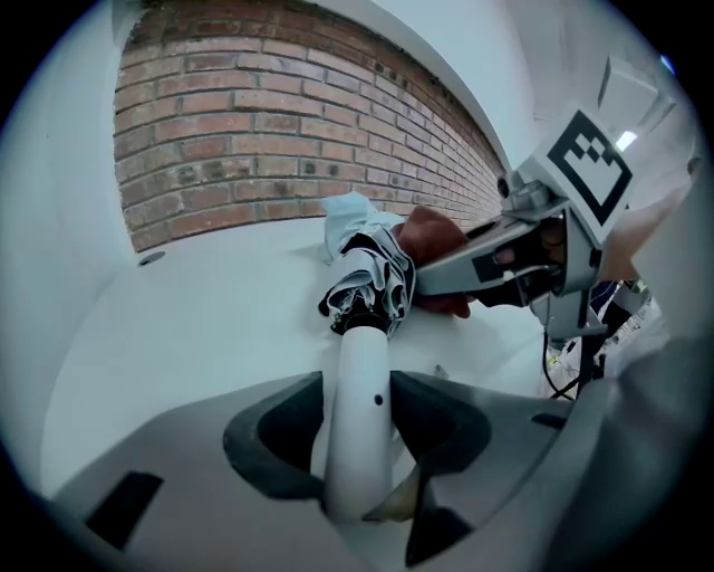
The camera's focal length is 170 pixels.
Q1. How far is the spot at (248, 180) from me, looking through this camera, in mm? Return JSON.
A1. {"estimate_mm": 354}

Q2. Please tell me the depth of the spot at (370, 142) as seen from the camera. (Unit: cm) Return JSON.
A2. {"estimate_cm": 48.4}

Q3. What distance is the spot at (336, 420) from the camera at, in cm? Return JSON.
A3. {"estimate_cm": 7.5}

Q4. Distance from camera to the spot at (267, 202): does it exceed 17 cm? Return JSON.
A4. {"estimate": true}

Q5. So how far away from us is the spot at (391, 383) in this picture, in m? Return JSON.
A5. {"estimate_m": 0.092}

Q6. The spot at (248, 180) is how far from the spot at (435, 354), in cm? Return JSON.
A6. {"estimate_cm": 53.6}

